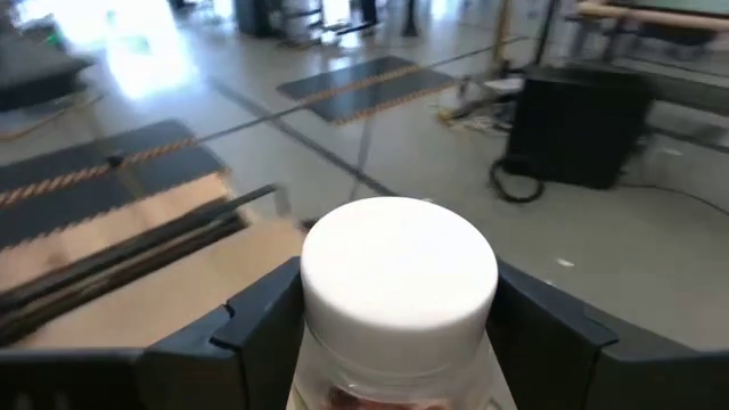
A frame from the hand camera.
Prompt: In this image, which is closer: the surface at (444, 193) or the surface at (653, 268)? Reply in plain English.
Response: The surface at (653, 268) sits closer.

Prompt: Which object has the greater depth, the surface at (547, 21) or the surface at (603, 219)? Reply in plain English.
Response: It's the surface at (547, 21).

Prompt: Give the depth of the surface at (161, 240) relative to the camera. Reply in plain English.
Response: About 52 cm from the camera.

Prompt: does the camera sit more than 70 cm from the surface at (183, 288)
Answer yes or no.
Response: No

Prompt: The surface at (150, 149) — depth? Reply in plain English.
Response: The surface at (150, 149) sits about 243 cm away.

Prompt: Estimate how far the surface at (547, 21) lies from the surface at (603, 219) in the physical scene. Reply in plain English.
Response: About 140 cm, straight-line.

